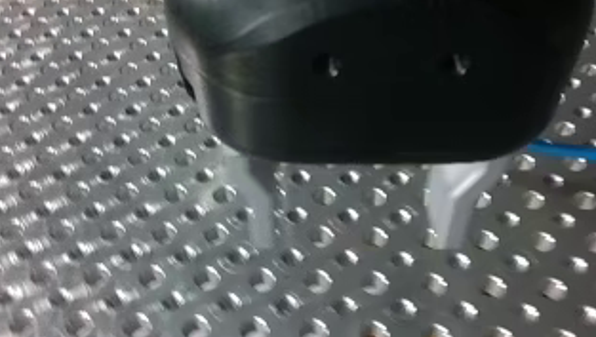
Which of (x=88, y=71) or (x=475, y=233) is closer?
(x=475, y=233)

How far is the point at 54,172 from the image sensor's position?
0.812ft

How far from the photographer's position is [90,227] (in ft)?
0.742

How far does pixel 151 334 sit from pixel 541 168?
16.3cm

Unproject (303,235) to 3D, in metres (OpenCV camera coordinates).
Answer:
(0.002, 0.025, 0.218)

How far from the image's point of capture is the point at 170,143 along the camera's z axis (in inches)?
10.16

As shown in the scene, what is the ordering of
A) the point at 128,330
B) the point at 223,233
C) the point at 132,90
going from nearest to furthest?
the point at 128,330 → the point at 223,233 → the point at 132,90

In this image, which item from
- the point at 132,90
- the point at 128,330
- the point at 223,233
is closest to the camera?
the point at 128,330

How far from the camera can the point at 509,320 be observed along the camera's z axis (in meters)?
0.189

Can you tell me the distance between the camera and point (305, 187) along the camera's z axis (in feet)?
0.766

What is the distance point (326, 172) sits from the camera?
0.780ft

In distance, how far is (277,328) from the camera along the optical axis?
19.3cm

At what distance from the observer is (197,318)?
7.77 inches

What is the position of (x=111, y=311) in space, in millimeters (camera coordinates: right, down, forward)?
(-65, 50, 201)

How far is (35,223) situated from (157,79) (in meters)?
0.093

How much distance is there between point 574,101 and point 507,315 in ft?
0.378

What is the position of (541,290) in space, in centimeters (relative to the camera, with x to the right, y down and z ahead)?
(8.5, 4.2, 19.7)

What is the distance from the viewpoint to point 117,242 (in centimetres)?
22.1

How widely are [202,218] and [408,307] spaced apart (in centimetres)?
8.6

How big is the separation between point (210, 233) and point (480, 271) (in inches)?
3.99

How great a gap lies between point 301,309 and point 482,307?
2.43 inches

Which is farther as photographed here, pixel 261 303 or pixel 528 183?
pixel 528 183

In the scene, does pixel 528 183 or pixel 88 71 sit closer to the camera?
pixel 528 183
